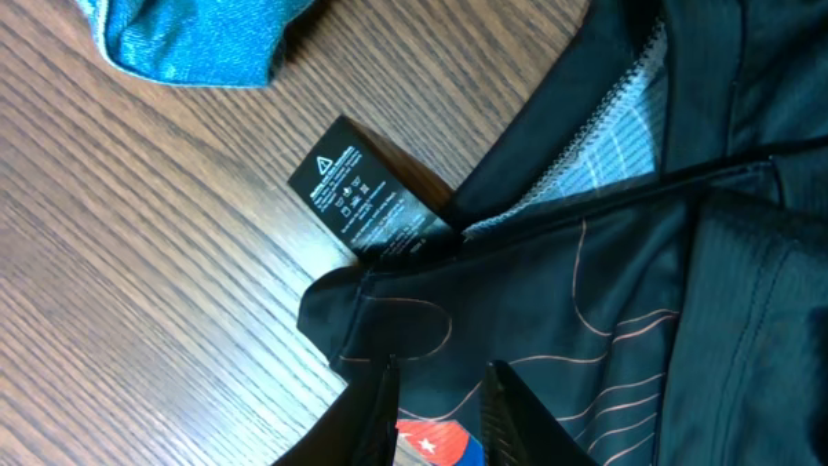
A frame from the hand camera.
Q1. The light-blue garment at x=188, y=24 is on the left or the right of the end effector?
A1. left

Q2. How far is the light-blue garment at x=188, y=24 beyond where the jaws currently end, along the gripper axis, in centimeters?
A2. 5.6

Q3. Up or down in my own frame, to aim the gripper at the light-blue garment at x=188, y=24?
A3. up

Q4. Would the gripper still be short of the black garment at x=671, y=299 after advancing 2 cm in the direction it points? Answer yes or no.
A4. yes

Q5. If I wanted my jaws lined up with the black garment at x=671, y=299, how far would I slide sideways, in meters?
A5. 0.067 to the right

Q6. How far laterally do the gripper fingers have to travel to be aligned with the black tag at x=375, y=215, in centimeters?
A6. 2.0 to the left

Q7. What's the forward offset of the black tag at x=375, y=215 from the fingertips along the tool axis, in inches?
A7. 2.2

